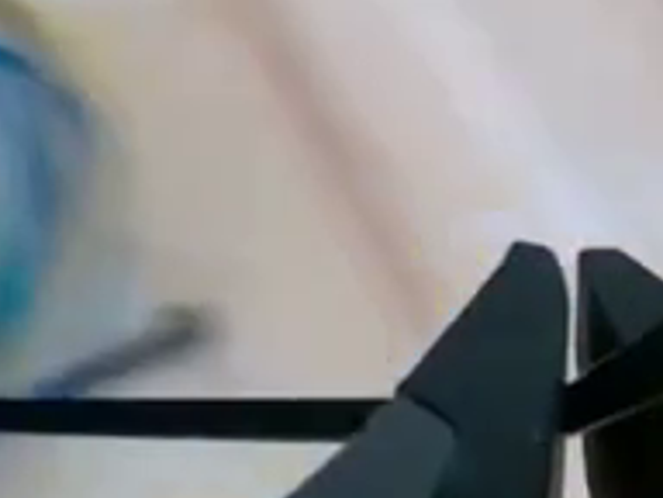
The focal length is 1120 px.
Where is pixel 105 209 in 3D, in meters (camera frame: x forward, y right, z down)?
(0.245, -0.047, -0.009)

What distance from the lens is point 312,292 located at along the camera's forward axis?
240 millimetres

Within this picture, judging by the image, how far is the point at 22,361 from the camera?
8.95 inches

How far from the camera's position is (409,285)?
24.3 centimetres

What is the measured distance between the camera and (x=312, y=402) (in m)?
0.228

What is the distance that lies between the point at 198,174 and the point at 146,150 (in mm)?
13

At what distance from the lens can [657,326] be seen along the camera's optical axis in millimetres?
83

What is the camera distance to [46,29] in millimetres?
266

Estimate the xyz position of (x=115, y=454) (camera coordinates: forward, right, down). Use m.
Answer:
(0.220, -0.039, 0.037)

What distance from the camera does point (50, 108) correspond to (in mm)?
255

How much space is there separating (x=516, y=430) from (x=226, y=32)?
0.704 ft

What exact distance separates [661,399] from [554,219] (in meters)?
0.181

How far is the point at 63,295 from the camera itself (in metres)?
0.234

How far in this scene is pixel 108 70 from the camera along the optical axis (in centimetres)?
26.2

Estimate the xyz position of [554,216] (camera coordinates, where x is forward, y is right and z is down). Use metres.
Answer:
(0.254, 0.052, -0.008)
